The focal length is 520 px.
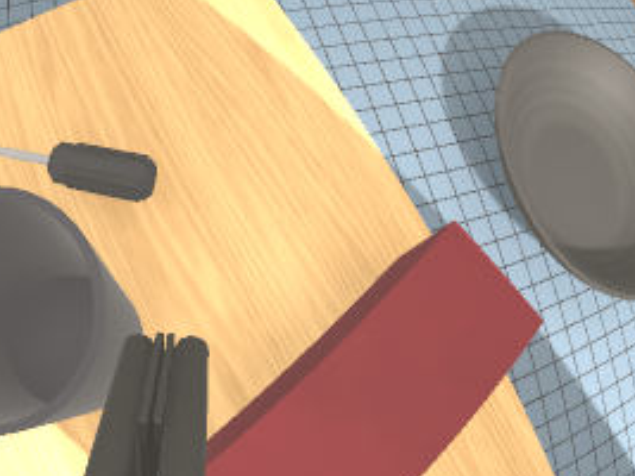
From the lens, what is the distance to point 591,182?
0.306 meters

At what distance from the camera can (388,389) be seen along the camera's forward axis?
0.180 metres

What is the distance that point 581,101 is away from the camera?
0.316 meters

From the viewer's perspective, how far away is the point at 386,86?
292 millimetres

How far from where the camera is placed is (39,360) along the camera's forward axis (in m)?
0.205

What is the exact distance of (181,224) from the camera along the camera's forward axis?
242 mm

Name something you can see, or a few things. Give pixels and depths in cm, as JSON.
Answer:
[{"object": "bowl", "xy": [595, 165], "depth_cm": 31.1}, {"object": "block", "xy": [362, 412], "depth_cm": 17.5}, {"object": "screwdriver", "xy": [93, 170], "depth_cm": 21.8}]

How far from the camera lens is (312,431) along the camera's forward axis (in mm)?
170

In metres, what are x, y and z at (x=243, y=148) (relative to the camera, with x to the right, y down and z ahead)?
(-0.037, -0.045, 0.260)

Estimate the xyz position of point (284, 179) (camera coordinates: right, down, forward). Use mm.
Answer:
(-17, -29, 260)

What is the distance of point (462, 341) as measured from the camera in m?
0.191
